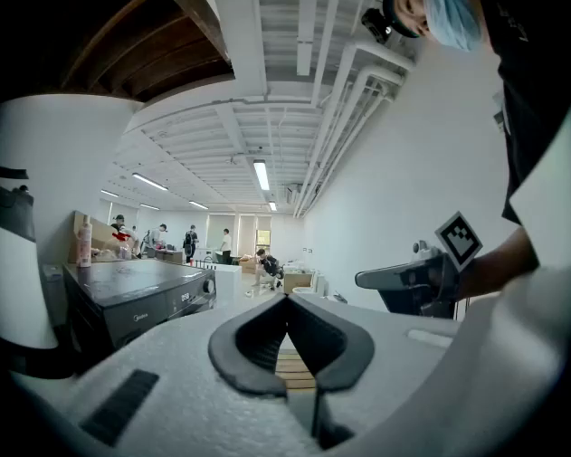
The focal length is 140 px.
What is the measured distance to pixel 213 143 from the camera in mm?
1989

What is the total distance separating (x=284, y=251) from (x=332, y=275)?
9.701ft

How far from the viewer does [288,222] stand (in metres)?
5.20

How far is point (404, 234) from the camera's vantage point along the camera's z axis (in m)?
0.83

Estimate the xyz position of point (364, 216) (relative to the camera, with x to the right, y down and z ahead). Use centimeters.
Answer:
(90.9, -13.6, 144.5)

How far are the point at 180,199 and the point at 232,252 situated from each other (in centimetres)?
274.4

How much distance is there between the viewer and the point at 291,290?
2747 millimetres

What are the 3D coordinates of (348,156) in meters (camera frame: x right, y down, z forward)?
(0.972, -1.118, 1.844)

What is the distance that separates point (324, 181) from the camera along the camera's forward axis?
269.3cm

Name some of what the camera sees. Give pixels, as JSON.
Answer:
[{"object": "machine", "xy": [133, 293]}]

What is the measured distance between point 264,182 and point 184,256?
4.00 meters

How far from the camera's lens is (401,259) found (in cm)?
84.6

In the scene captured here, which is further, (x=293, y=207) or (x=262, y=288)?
(x=293, y=207)

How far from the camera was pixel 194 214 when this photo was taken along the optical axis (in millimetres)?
4504

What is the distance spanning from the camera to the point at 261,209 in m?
5.18

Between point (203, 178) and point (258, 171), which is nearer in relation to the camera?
point (258, 171)

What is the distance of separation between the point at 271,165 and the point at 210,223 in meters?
3.54

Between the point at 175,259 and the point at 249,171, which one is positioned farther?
the point at 175,259
